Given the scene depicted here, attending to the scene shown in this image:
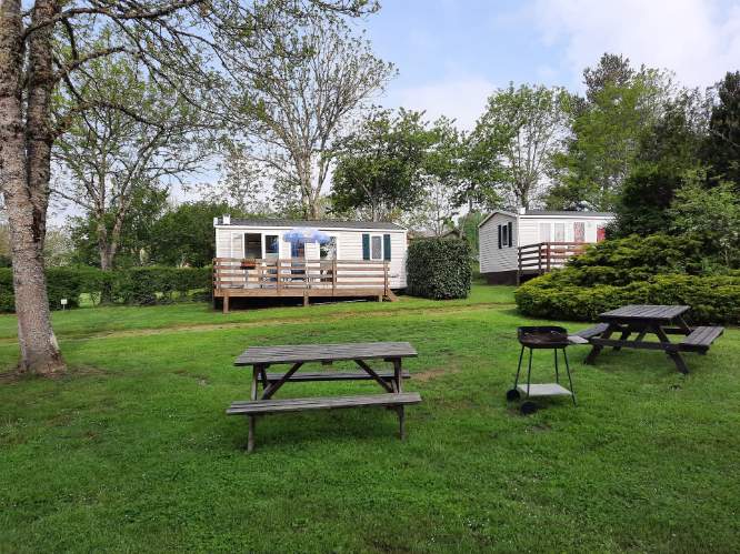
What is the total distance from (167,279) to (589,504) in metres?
18.1

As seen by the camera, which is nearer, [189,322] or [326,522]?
[326,522]

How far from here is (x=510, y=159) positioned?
105ft

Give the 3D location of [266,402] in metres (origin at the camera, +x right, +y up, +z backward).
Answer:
(-0.82, -0.99, -3.47)

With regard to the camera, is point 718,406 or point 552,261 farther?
point 552,261

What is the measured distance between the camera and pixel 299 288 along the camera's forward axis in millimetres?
15602

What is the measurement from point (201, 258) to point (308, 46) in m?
27.1

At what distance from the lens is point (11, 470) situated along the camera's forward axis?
3291 mm

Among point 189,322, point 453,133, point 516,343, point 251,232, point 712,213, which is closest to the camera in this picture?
point 516,343

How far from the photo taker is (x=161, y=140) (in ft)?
77.2

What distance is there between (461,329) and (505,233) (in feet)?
43.9

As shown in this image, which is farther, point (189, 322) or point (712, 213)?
point (189, 322)

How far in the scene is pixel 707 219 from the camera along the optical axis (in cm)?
1045

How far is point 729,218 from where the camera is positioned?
9.99 m

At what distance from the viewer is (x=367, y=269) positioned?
53.5 ft

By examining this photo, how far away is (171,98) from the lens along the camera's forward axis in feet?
69.5

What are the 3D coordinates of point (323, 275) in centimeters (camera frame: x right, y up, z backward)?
(-164, 4, -1568)

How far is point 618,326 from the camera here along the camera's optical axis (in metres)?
5.97

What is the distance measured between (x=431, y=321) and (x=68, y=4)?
8.71 meters

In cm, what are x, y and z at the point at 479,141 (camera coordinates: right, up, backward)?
(717, 888, -2888)

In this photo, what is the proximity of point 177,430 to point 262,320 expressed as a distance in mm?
8509

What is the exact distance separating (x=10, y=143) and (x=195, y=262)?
2743 cm

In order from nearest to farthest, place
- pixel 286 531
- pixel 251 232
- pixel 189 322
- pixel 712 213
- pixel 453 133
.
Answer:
pixel 286 531
pixel 712 213
pixel 189 322
pixel 251 232
pixel 453 133
